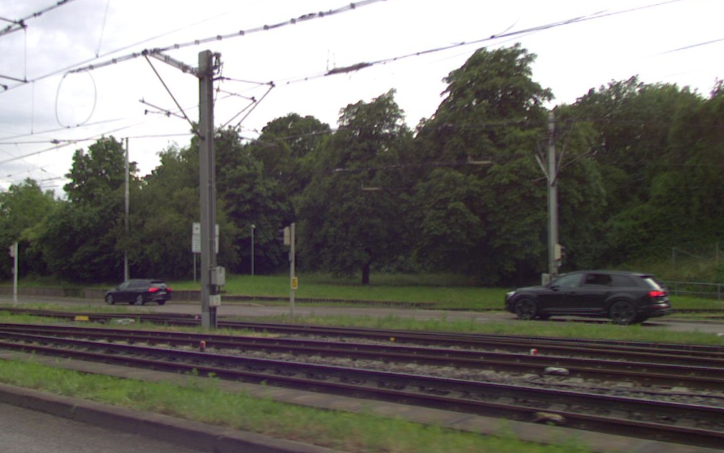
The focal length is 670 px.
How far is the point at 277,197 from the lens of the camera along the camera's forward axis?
2210 inches

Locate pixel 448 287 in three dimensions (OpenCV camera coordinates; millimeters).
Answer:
(5548, 3955, 46506)

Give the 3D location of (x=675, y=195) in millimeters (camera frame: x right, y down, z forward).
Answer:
(19913, -1879, 48420)

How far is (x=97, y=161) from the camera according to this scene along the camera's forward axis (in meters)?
59.5

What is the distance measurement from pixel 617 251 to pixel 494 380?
4194 cm

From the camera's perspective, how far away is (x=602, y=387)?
974 centimetres

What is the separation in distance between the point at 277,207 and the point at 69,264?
1725cm

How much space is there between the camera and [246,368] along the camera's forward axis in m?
11.3

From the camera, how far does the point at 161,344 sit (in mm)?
14591

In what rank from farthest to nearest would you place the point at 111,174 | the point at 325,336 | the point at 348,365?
1. the point at 111,174
2. the point at 325,336
3. the point at 348,365

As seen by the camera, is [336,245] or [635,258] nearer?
[336,245]

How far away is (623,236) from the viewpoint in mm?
48899

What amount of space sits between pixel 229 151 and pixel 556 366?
156 ft

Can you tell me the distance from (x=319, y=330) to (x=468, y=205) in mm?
24187

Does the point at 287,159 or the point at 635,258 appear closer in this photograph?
the point at 635,258

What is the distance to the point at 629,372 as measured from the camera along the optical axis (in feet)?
38.8

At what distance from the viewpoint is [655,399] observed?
9.18 meters

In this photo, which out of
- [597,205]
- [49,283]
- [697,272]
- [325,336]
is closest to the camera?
[325,336]

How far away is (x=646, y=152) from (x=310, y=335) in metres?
41.4

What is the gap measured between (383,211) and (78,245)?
22.2m

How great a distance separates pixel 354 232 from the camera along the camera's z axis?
40579 millimetres

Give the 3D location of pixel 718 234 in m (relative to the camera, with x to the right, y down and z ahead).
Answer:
(23.18, 0.65, 49.74)

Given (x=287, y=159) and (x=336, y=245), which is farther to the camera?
(x=287, y=159)
